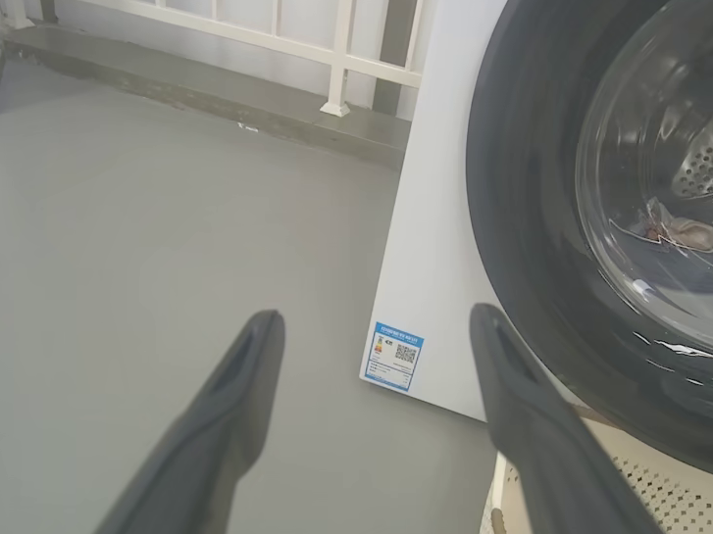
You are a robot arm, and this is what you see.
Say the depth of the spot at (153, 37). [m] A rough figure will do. Looks like 1.46 m.
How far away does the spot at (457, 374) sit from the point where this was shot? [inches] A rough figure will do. 24 in or so.
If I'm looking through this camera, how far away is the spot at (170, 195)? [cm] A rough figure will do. Roughly 103 cm.
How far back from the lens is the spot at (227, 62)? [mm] 1420 mm from the camera.
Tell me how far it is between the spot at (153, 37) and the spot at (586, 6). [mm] It's about 1471 mm.
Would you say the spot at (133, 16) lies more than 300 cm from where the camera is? no
